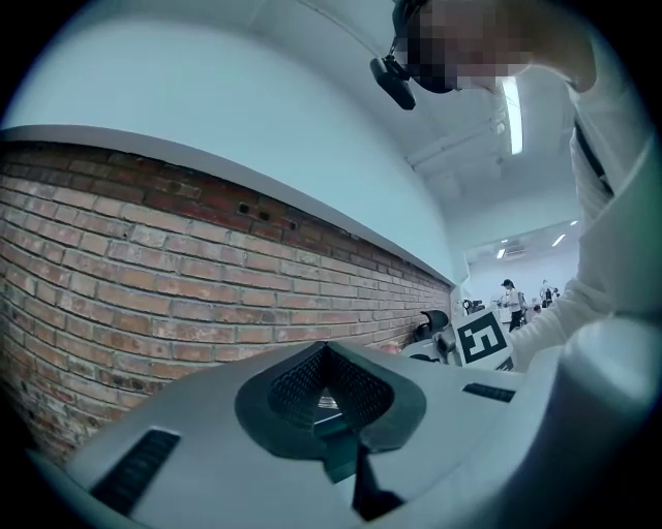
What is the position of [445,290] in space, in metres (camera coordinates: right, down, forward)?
(1.928, 0.441, 2.285)

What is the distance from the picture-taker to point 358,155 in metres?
0.837

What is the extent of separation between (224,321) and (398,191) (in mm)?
1387

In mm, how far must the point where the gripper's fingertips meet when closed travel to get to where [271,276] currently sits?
468

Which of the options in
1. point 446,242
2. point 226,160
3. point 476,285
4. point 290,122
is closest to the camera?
point 226,160

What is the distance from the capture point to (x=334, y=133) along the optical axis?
0.722 metres

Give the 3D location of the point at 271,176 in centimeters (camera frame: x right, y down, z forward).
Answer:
(-18.7, -27.8, 43.2)

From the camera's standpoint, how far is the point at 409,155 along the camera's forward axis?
164.4 cm

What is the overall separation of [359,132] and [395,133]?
1.243 meters

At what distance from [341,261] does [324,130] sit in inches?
27.62

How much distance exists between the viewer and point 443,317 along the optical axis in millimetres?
1130

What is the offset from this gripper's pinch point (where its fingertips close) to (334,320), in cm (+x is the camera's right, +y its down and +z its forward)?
(0.6, 19.5, 55.7)

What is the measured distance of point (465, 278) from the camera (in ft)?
7.850

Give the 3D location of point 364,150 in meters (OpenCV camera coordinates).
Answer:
(0.228, -0.790, 0.919)

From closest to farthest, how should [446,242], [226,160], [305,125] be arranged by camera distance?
[226,160] → [305,125] → [446,242]

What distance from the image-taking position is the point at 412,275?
1342mm

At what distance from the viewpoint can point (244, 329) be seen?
431 mm

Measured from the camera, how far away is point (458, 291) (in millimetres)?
2421

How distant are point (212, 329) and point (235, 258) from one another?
226mm

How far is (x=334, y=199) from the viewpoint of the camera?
60.3 centimetres

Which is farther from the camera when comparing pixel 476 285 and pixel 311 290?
pixel 476 285

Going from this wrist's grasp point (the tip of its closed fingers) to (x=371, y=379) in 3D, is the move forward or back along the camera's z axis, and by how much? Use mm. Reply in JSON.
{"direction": "back", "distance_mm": 50}

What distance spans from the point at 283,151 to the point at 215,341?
667 millimetres

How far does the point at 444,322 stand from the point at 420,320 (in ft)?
0.788

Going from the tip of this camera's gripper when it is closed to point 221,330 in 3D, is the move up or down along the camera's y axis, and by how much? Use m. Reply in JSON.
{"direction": "down", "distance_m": 0.140}

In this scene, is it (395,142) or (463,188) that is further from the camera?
(463,188)

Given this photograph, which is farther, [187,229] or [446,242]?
[446,242]
